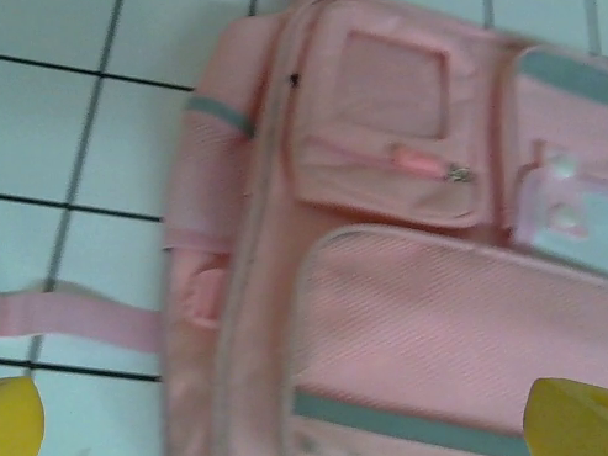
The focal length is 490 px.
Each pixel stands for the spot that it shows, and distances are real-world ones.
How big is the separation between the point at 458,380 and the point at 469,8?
0.335m

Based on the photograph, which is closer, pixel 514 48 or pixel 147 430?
pixel 147 430

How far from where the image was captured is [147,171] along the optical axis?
1.068 ft

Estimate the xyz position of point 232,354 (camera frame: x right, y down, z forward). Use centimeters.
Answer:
(-3.4, 6.1, 23.3)

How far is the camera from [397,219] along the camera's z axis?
0.261 metres

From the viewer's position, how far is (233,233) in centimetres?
28.5

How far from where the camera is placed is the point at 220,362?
233mm

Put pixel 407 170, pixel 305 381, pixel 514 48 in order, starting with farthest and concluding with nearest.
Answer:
pixel 514 48, pixel 407 170, pixel 305 381

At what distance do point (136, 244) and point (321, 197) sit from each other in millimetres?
132

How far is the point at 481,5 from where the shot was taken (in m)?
0.424

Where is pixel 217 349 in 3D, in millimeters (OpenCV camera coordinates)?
(-42, 59, 237)

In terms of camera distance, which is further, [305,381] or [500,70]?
[500,70]

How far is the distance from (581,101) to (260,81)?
0.695ft

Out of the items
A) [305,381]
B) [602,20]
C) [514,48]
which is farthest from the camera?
[602,20]

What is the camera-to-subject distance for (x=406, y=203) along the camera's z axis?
0.265 m

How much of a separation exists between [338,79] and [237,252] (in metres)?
0.129

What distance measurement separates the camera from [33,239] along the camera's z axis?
0.299 m

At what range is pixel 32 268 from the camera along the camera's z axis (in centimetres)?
29.4

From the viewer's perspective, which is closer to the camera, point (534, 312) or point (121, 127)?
point (534, 312)

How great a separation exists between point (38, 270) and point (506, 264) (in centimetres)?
26.9

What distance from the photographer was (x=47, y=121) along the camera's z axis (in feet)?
1.052

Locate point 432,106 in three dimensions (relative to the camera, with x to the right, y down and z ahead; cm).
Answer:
(8.1, -7.7, 31.3)

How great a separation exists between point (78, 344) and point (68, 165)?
0.118 meters
